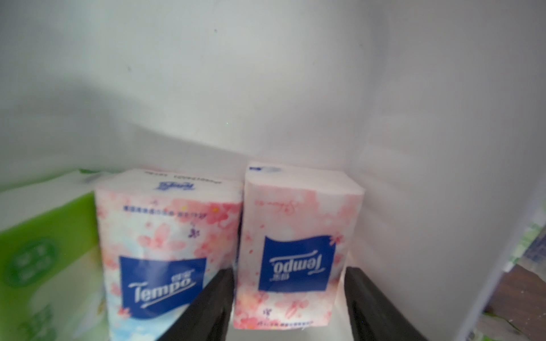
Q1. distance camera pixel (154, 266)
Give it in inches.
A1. About 3.0 in

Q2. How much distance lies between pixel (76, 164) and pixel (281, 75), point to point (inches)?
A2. About 4.1 in

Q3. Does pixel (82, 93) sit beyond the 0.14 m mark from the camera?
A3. No

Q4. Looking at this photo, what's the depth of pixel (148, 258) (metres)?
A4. About 0.075 m

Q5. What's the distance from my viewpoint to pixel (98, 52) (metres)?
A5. About 0.080 m

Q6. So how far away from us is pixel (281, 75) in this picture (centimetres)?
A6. About 9.3 cm

